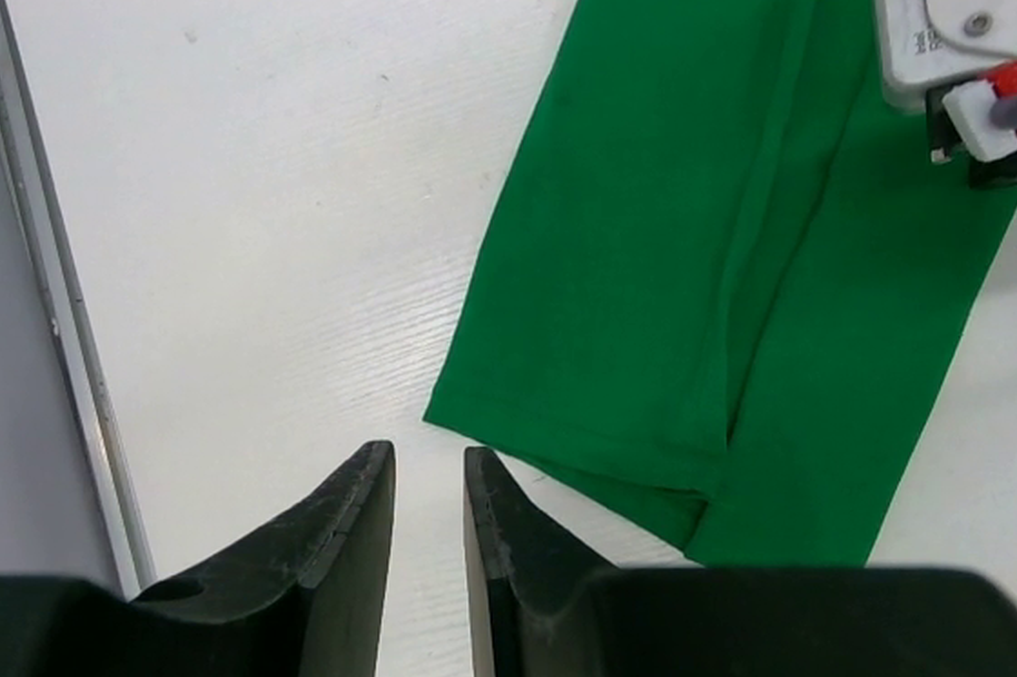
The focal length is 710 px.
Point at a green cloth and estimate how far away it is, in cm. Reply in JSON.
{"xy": [734, 265], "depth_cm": 33.5}
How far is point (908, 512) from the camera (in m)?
0.323
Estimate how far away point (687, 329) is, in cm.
33.7
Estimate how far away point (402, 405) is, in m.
0.362
